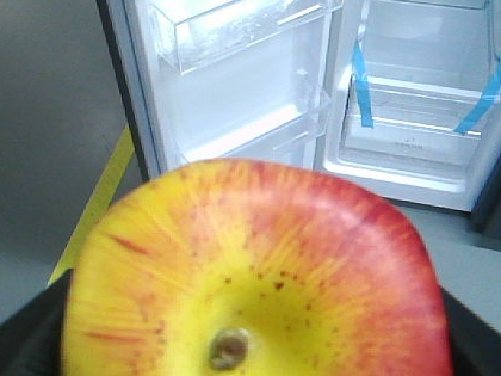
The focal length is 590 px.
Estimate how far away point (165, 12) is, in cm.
69.8
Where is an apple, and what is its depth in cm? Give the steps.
Location: (255, 324)
Opposite edges: (66, 315), (444, 315)
Size in pixels = 444 - 66 = 378 px
Physical size ≈ 5.8 cm
Depth = focal length · physical size / size in pixels = 590 · 5.8 / 378 = 9.1 cm
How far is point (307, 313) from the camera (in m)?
0.092
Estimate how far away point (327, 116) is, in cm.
107.7
